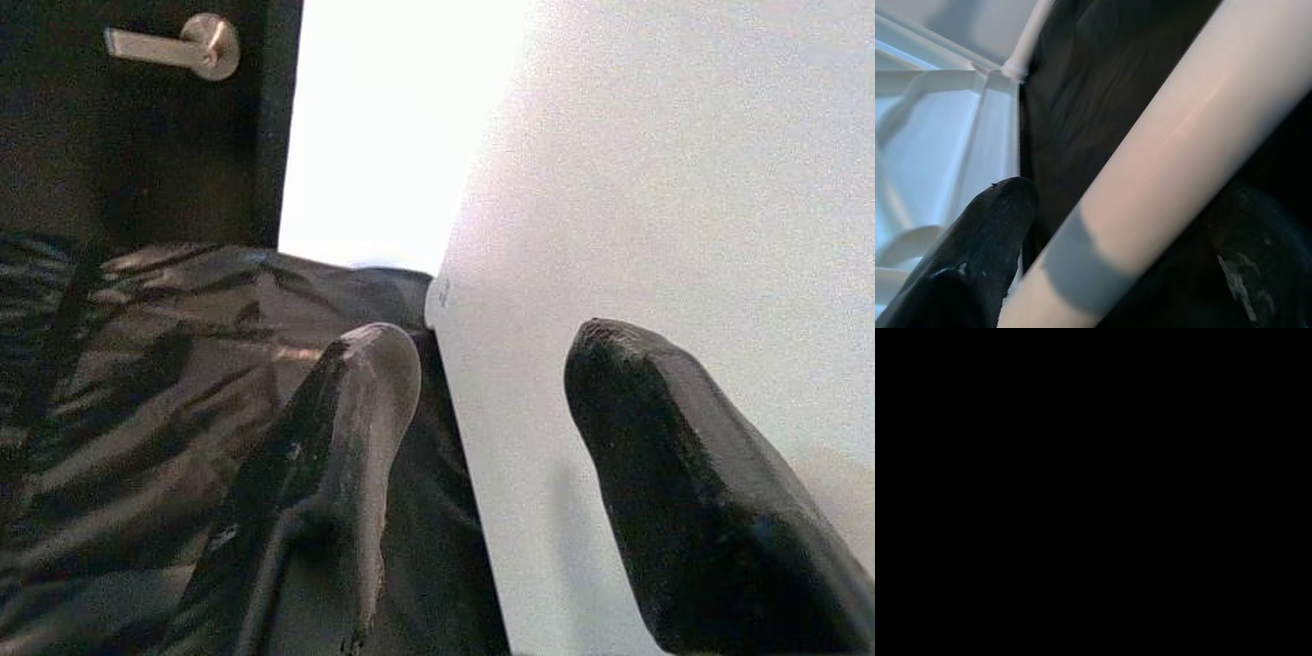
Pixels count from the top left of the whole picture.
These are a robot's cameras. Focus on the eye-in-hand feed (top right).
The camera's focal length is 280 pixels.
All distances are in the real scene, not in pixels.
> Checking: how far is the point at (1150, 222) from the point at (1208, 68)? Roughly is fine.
~2 in.
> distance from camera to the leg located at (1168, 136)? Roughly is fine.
~3 in.
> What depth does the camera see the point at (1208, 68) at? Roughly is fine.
~3 in.
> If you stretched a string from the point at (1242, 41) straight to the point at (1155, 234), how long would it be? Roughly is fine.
~2 in.
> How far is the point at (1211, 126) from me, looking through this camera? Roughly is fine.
~3 in.
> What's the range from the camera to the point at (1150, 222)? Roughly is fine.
~3 in.
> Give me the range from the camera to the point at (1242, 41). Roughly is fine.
~3 in.
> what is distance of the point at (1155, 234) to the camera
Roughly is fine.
~3 in.
